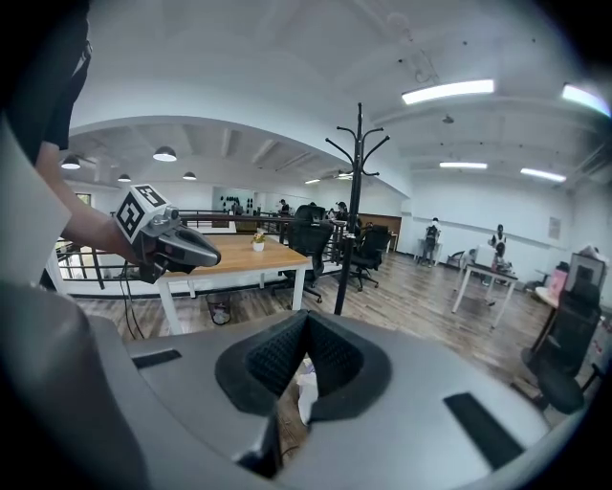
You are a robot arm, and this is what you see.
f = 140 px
Operator: checking depth order, the coat stand located at (353,206) or the spot at pixel (245,283) nearer the camera?
Robot: the coat stand located at (353,206)
Operator: Compared with the spot at pixel (291,233), is the spot at pixel (370,240) farther from the camera? (Y/N)
Robot: Y
Operator: what depth is the spot at pixel (415,143) at
Report lengths in metres.
Robot: about 2.89 m
